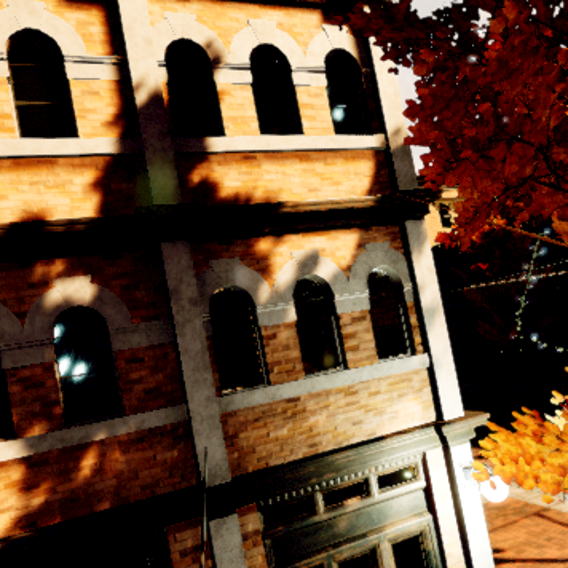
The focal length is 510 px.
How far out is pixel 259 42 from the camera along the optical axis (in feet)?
20.6

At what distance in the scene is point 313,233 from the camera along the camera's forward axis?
239 inches

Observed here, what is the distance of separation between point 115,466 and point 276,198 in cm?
337

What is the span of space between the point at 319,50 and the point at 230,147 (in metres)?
1.88

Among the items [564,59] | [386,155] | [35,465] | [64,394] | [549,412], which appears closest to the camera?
[564,59]

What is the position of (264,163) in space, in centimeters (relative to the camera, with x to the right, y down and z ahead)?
(-22, -136, 602)

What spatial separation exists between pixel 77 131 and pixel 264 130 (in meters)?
2.09

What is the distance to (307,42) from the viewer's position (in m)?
6.54

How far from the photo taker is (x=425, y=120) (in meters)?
4.23

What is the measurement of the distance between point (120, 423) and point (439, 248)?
32611 millimetres

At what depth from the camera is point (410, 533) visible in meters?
6.00

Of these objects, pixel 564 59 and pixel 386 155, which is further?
pixel 386 155

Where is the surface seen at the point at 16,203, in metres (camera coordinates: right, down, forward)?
(-2.55, -0.75, 5.00)

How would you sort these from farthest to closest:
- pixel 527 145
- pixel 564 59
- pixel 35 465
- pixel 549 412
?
pixel 549 412
pixel 35 465
pixel 527 145
pixel 564 59

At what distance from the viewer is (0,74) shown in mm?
5171

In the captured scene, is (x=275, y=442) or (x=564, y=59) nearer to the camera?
(x=564, y=59)

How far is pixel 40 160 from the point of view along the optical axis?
203 inches

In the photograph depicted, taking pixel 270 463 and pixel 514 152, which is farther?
pixel 270 463

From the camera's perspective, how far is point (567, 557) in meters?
8.79

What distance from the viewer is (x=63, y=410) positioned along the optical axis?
4997 millimetres

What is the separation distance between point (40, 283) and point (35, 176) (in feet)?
3.42

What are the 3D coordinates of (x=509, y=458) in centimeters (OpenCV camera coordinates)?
(145, 113, 317)

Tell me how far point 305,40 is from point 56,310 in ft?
14.3
